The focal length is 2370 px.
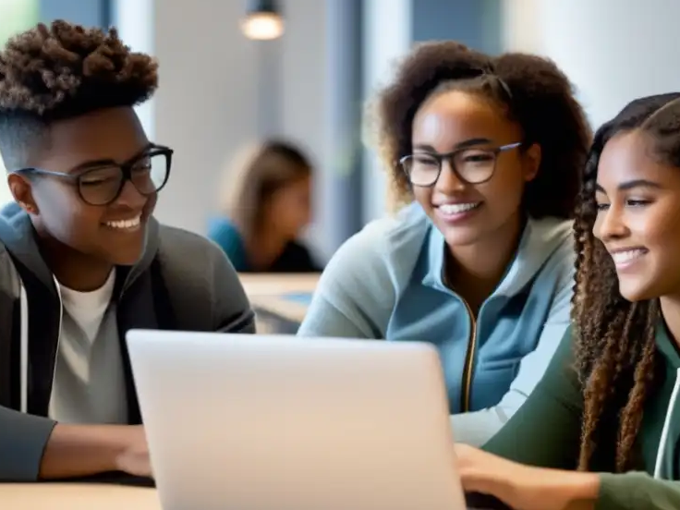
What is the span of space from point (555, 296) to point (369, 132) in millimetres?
728

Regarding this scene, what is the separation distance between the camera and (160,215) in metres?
12.0

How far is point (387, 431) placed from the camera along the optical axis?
7.95 feet

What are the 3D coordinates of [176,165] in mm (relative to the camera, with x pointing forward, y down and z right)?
(12063, -453, -834)

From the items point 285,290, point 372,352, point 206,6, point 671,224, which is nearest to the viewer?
point 372,352

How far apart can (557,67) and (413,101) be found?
0.88ft

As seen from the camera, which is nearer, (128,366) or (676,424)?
(676,424)

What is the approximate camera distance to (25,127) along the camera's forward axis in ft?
12.1

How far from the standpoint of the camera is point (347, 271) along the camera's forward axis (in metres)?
4.16

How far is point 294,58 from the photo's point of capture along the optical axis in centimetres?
1265

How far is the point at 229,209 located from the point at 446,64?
18.1 feet

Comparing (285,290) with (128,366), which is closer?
(128,366)

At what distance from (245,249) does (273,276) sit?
579 mm

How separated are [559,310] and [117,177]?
793 mm

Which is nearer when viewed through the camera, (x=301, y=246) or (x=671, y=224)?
(x=671, y=224)

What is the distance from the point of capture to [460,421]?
3.60 m

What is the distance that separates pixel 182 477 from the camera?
2676 mm

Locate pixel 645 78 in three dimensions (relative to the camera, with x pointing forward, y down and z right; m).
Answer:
(7.86, -0.59, 1.01)

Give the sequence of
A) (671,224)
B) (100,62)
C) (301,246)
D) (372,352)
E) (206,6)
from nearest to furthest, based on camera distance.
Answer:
(372,352)
(671,224)
(100,62)
(301,246)
(206,6)

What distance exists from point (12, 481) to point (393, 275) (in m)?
1.12

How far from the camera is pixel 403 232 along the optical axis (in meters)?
4.23

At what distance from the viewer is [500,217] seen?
406 centimetres

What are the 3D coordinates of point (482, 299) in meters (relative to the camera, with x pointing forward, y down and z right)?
(4.12, 0.08, 0.25)
